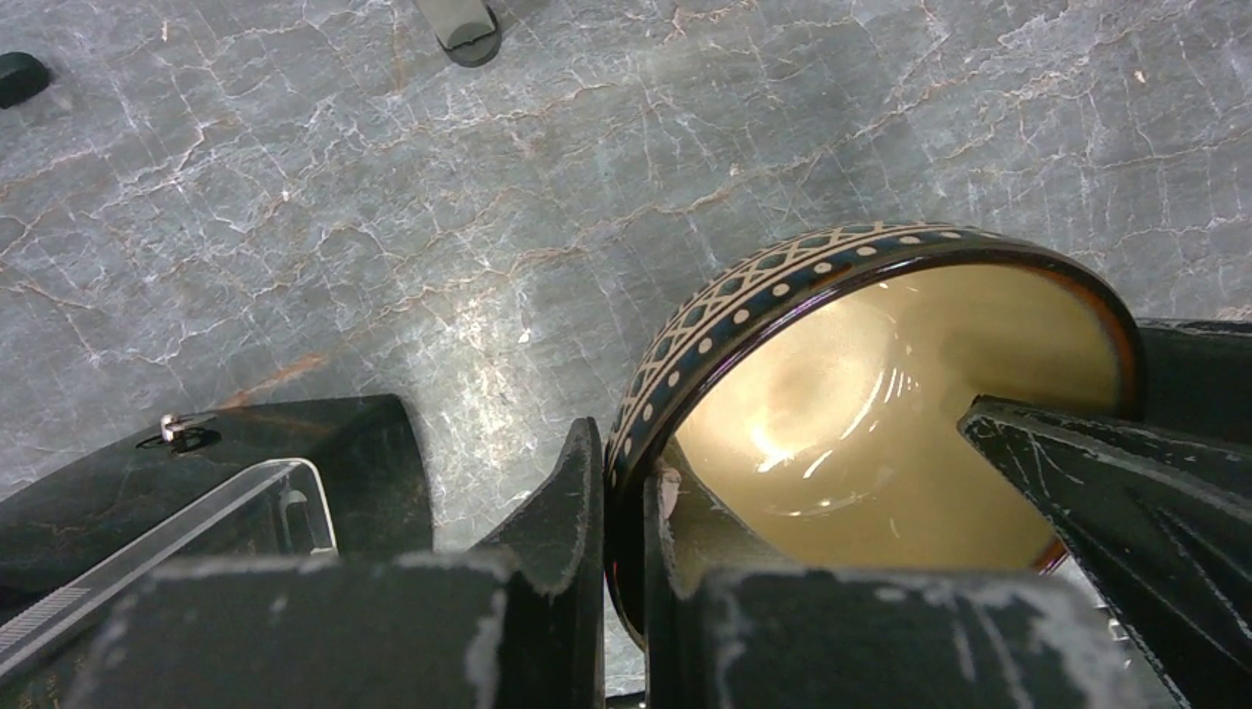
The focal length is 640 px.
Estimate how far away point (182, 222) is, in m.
0.244
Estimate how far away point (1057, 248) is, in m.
0.261
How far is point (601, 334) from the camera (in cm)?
25.7
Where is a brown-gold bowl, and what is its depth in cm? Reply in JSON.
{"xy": [820, 365], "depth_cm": 16.6}
